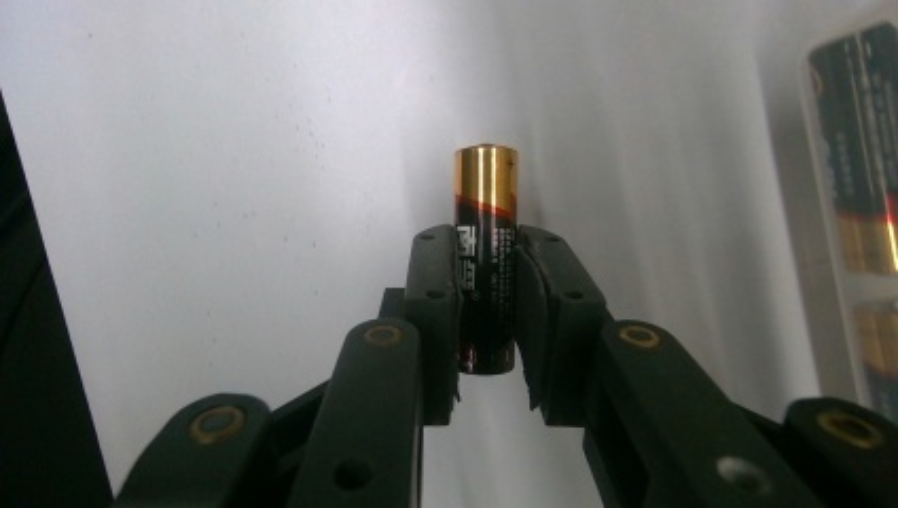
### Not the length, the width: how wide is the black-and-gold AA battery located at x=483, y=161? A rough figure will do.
That'd be about 1 cm.

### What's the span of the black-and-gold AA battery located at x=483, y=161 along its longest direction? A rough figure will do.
Looks like 4 cm.

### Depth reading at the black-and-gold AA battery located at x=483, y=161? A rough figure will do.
Close to 8 cm.

